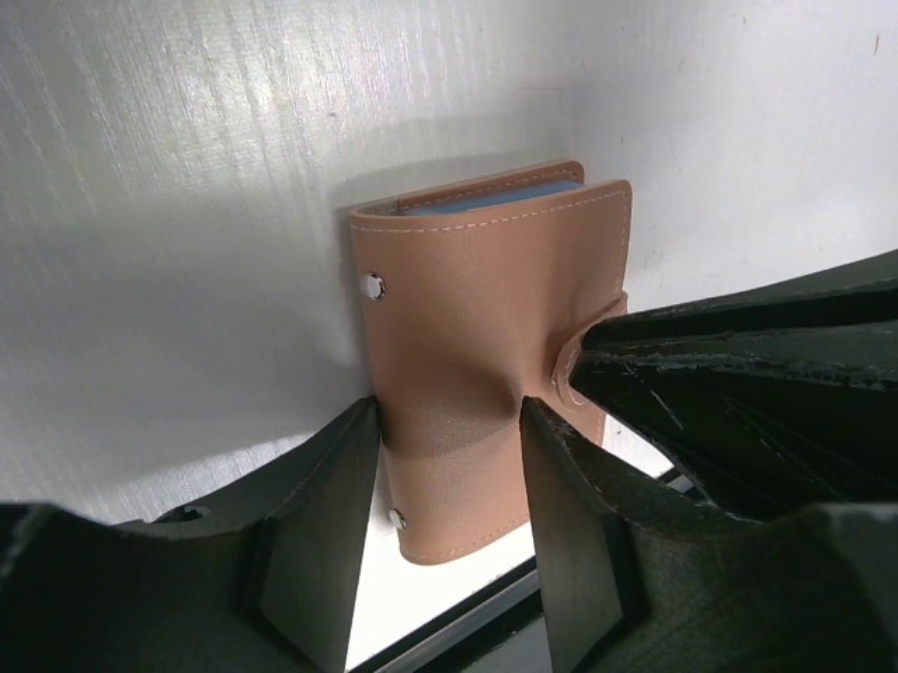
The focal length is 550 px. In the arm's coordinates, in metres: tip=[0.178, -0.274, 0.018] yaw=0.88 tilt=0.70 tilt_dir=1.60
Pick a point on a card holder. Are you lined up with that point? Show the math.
Card holder: at (481, 297)
Where the gripper would land, going straight down: (446, 408)
Error right in the picture ≈ 0.006 m
Error up in the picture ≈ 0.034 m
Picture right, in the arm's axes = (cos(yaw), sin(yaw)) = (cos(0.88), sin(0.88)) = (0.637, 0.771)
Picture up, in the arm's axes = (-sin(yaw), cos(yaw)) = (-0.771, 0.637)
Move = error right × picture right + error up × picture up = 0.006 × (0.637, 0.771) + 0.034 × (-0.771, 0.637) = (-0.022, 0.026) m
New position = tip + move = (0.178, -0.274) + (-0.022, 0.026) = (0.156, -0.248) m
Length of the move = √((-0.022)² + 0.026²) = 0.034 m
Lined up (within 0.02 m)? 0.034 ≥ 0.02, so no
